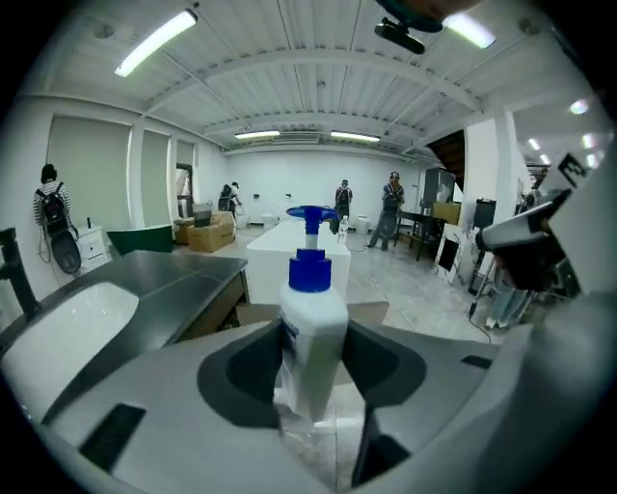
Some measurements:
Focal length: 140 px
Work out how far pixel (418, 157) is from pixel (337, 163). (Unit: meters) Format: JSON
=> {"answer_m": 2.49}
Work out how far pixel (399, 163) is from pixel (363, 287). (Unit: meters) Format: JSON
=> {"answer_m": 4.53}
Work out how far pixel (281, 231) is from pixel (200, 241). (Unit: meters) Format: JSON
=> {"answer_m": 1.87}
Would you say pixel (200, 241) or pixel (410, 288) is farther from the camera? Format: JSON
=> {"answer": "pixel (200, 241)"}
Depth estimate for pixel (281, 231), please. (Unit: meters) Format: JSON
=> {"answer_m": 1.53}
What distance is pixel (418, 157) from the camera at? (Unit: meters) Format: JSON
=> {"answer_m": 3.29}
